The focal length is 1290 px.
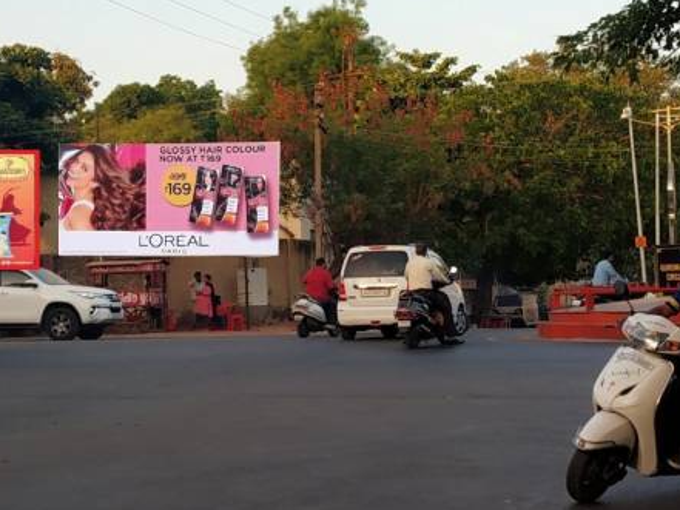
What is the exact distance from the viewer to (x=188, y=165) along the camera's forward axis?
3588 centimetres

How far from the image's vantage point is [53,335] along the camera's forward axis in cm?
2809

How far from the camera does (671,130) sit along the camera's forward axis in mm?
55236

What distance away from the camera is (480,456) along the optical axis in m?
8.99

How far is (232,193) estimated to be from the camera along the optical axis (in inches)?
1409

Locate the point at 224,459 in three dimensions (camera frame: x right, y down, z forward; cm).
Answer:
(-80, 143, 895)

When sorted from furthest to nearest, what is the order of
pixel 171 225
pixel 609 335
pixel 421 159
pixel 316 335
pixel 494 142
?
pixel 494 142
pixel 421 159
pixel 171 225
pixel 316 335
pixel 609 335

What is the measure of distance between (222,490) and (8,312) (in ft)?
70.5

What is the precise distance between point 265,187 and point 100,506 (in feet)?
94.4

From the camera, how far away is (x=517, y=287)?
68.7 m

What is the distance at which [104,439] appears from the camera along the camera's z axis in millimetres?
10095

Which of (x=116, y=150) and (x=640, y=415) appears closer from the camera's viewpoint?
(x=640, y=415)

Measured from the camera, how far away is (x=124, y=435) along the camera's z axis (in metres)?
10.3

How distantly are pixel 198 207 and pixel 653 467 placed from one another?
95.7 feet

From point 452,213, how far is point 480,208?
1.56 meters

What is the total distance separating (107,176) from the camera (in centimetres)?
3603

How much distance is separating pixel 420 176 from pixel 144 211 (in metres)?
11.0

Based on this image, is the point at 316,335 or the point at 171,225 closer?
the point at 316,335

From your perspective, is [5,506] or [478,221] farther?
[478,221]

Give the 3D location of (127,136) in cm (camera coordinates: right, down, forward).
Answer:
(-1045, -585, 6281)

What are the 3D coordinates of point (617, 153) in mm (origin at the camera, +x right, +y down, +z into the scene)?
(11105, -4092, 52855)

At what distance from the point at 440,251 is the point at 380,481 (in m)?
42.1

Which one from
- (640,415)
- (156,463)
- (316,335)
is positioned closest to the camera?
(640,415)
